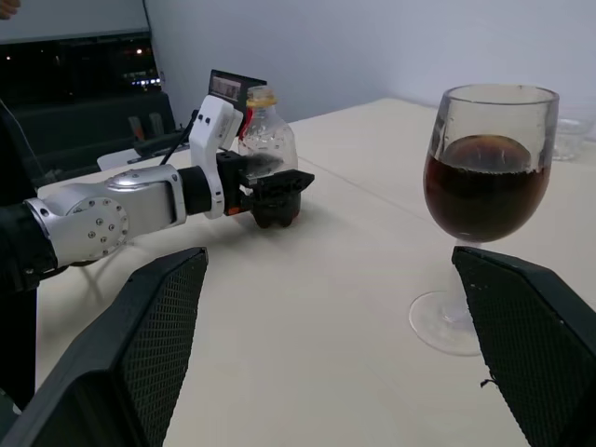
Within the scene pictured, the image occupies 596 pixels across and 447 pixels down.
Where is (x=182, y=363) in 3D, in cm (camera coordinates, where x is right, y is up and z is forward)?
(-2.5, -3.1, 8.1)

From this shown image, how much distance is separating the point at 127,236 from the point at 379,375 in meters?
0.252

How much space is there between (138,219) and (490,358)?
32.5cm

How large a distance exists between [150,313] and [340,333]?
27.0 centimetres

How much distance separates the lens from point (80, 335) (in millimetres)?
62

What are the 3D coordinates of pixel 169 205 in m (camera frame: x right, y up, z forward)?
(-0.125, 0.017, 0.364)

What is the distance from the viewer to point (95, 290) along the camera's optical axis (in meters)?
0.391

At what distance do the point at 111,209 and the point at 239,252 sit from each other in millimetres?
152

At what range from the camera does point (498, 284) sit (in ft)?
0.269

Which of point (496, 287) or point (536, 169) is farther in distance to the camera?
point (536, 169)

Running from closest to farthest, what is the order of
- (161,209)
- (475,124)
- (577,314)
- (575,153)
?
(577,314), (475,124), (161,209), (575,153)

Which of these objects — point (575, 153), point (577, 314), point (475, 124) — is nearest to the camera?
point (577, 314)

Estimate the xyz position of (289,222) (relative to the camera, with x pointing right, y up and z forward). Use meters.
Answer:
(-0.009, 0.000, 0.456)

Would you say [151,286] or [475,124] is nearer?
[151,286]

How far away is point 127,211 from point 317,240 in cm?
20.8

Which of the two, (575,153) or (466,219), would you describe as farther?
(575,153)

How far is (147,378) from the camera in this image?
2.51 inches

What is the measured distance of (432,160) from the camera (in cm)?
23.8

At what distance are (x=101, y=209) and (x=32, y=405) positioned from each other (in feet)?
0.954

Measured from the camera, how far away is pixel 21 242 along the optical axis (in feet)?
0.922

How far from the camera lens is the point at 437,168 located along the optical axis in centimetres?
23.4

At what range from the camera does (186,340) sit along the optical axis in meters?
0.085

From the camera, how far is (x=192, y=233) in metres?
0.469
